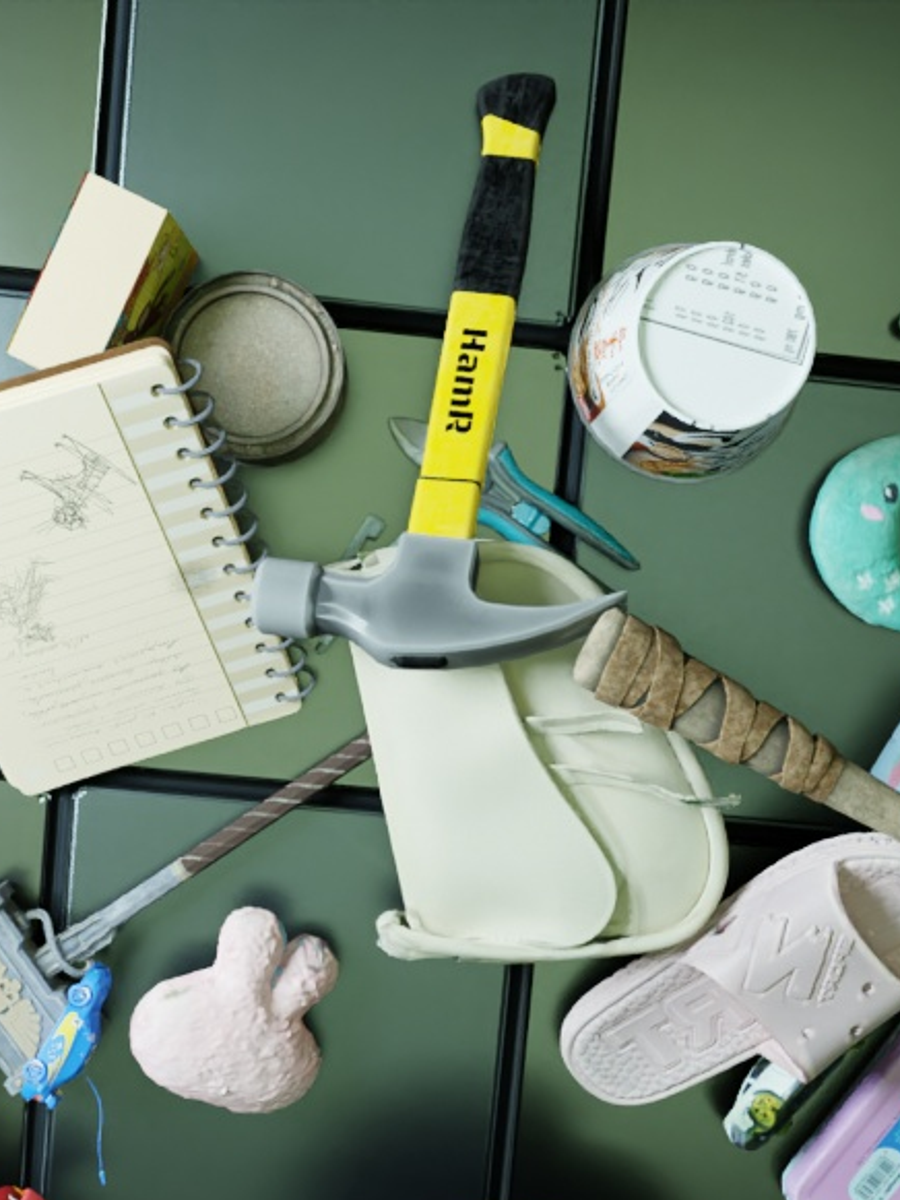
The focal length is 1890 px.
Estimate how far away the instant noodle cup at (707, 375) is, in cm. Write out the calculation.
Edge pixels: (567, 359), (814, 359)
Physical size parallel to the image plane ≈ 12.2 cm
Size in pixels = 814 − 567 = 247 px
Distance from the camera = focal length × physical size / size in pixels = 1890 × 12.2 / 247 = 93.4 cm
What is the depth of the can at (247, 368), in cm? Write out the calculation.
Edge pixels: (212, 279), (308, 449)
Physical size parallel to the image plane ≈ 9.7 cm
Size in pixels = √((308 − 212)² + (449 − 279)²) = 195 px
Distance from the camera = focal length × physical size / size in pixels = 1890 × 9.7 / 195 = 94.0 cm
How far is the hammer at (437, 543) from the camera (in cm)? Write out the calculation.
Edge pixels: (492, 79), (564, 646)
Physical size parallel to the image plane ≈ 27.6 cm
Size in pixels = √((564 − 492)² + (646 − 79)²) = 572 px
Distance from the camera = focal length × physical size / size in pixels = 1890 × 27.6 / 572 = 91.2 cm
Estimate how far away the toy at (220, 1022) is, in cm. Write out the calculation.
Edge pixels: (129, 1045), (319, 1047)
Physical size parallel to the image plane ≈ 9.8 cm
Size in pixels = √((319 − 129)² + (1047 − 1045)²) = 190 px
Distance from the camera = focal length × physical size / size in pixels = 1890 × 9.8 / 190 = 97.5 cm
